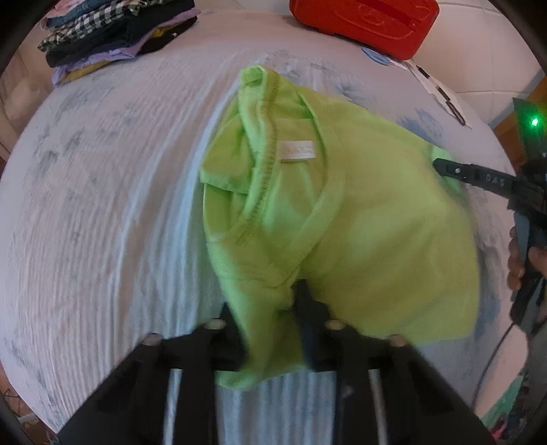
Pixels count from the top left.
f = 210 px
Input: Please give distance of the lime-green shirt at pixel (359, 212) from the surface at (122, 227).
Output: ~18.6 centimeters
Input: Camera-to-surface at (374, 148) range?
Output: ~16.4 centimeters
Input: Can you estimate how far the surface at (391, 147) is from the surface at (164, 127)?
Output: ~22.7 centimeters
